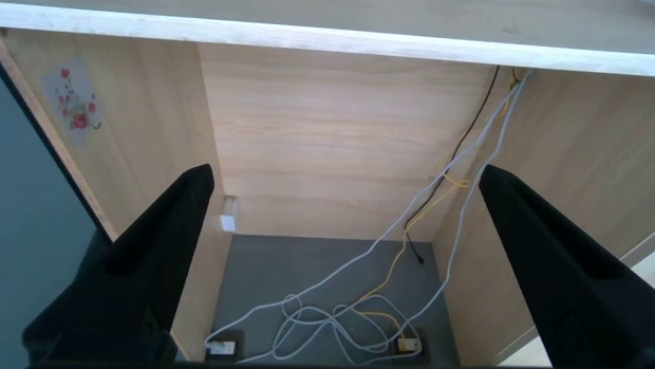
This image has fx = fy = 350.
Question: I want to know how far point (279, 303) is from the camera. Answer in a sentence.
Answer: Measured from the camera, point (279, 303) is 1125 millimetres away.

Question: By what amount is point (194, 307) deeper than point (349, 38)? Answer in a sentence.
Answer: The depth gap between point (349, 38) and the farther point (194, 307) is 637 millimetres.

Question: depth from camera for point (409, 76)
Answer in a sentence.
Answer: From the viewpoint of this photo, point (409, 76) is 853 millimetres away.

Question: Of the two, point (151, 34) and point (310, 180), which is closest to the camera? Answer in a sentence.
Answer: Measured from the camera, the closer of point (151, 34) and point (310, 180) is point (151, 34).

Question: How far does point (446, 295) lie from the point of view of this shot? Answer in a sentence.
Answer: Looking through the camera, point (446, 295) is about 1163 millimetres away.

